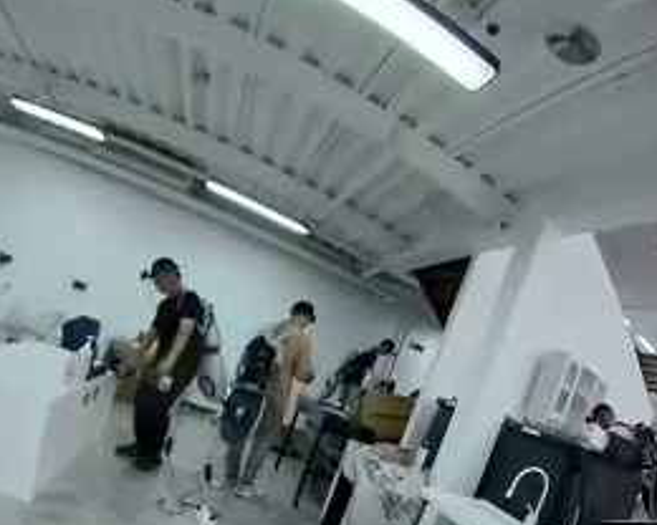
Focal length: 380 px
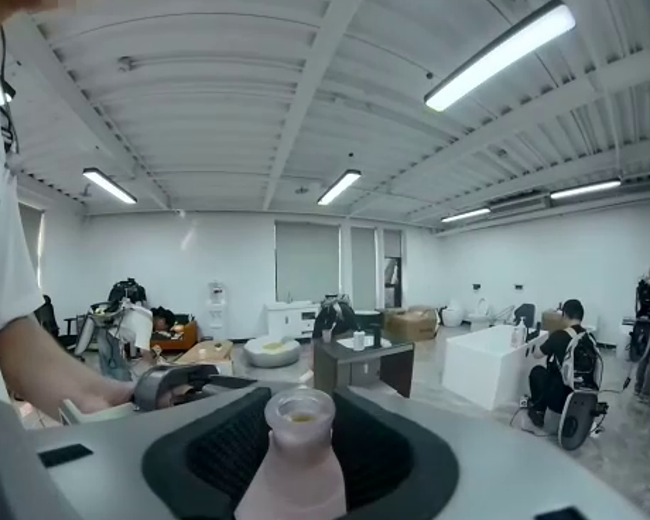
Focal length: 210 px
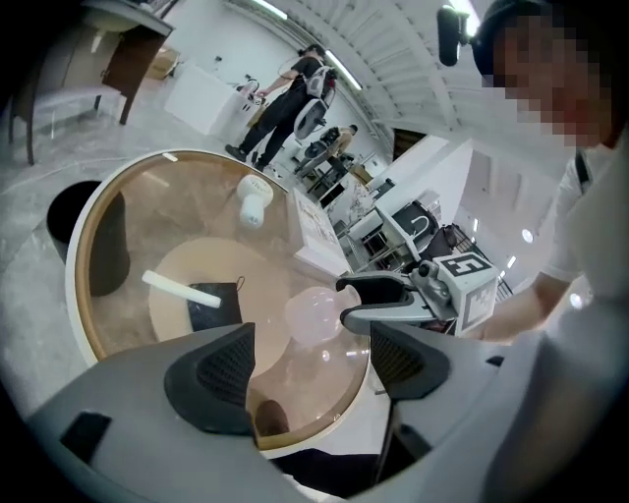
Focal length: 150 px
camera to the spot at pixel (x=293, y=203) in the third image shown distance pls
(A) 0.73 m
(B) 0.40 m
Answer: B
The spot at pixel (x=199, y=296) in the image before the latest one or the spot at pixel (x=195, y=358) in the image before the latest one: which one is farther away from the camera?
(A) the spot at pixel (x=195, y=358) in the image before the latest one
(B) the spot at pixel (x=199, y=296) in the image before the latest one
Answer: B
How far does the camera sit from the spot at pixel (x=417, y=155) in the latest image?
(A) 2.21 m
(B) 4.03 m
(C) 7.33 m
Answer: A
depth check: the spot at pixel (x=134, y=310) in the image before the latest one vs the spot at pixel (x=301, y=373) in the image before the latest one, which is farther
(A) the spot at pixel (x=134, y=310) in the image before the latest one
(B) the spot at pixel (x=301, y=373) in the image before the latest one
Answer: B
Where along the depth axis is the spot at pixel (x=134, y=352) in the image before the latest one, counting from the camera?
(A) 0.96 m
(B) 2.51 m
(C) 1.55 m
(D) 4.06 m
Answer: B
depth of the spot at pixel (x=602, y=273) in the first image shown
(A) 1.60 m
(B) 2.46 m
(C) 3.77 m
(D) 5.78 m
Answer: C
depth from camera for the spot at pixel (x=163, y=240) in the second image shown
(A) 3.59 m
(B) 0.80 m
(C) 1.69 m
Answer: A
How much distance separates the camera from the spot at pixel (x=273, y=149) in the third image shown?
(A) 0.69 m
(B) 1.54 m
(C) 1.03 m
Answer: B
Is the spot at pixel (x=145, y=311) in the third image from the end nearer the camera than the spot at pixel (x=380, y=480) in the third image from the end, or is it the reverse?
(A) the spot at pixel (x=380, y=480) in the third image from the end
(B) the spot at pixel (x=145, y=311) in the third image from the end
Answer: A
